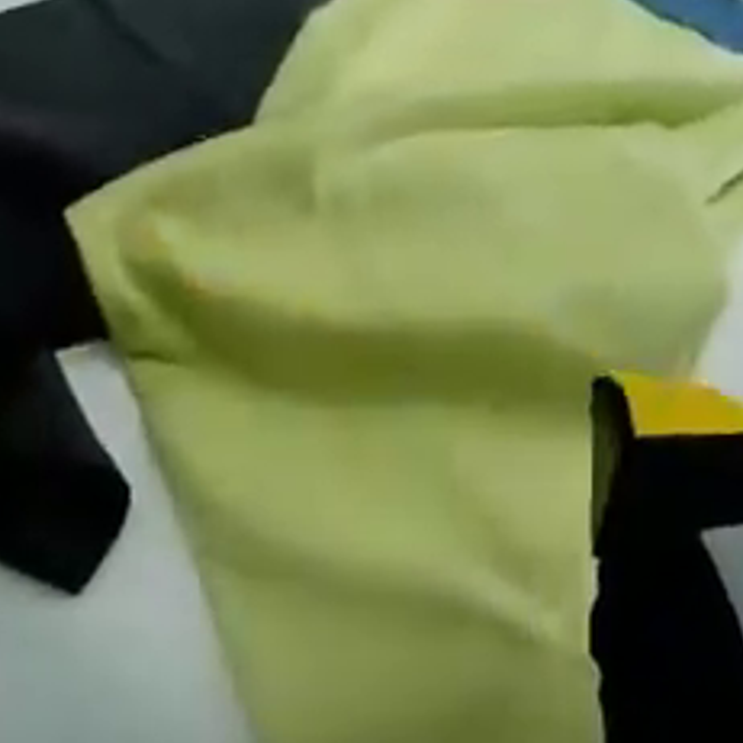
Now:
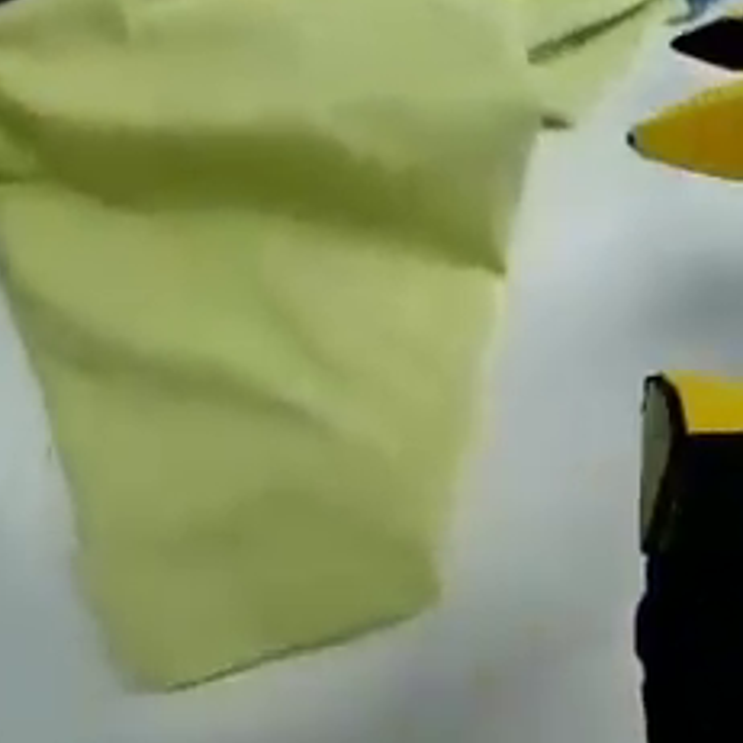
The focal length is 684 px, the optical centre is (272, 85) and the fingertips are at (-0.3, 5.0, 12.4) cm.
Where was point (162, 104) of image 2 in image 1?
[353, 281]
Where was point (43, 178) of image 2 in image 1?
[205, 359]
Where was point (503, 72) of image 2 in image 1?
[694, 251]
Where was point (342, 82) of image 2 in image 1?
[540, 253]
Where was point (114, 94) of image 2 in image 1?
[300, 269]
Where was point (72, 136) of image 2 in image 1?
[249, 318]
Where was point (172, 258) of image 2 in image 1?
[360, 459]
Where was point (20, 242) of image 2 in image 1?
[192, 445]
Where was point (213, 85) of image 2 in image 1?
[408, 262]
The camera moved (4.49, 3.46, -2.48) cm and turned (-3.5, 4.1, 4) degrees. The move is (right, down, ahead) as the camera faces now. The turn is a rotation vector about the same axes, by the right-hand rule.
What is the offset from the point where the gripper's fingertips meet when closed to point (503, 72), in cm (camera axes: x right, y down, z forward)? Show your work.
Match in image 1: (694, 251)
Lens distortion: too large to triangulate
Depth by eye ≈ 20.6 cm
Right of the camera ≈ 7.2 cm
Down from the camera ≈ -0.4 cm
Offset = (right, down, depth) − fingertips = (7.2, -0.4, 20.6) − (-0.3, 5.0, 12.4) = (7.5, -5.4, 8.2) cm
Would the fingertips close on that exact spot? no
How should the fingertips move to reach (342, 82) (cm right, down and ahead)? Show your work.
Match in image 1: (540, 253)
Lens distortion: too large to triangulate
Depth by eye ≈ 20.3 cm
Right of the camera = (x − centre x) × depth ÷ focal length = (342 − 272) × 20.3 ÷ 684 = 2.1 cm
Down from the camera = (y − centre y) × depth ÷ focal length = (82 − 85) × 20.3 ÷ 684 = -0.1 cm
Offset = (right, down, depth) − fingertips = (2.1, -0.1, 20.3) − (-0.3, 5.0, 12.4) = (2.4, -5.1, 7.9) cm
Would the fingertips close on that exact spot? no
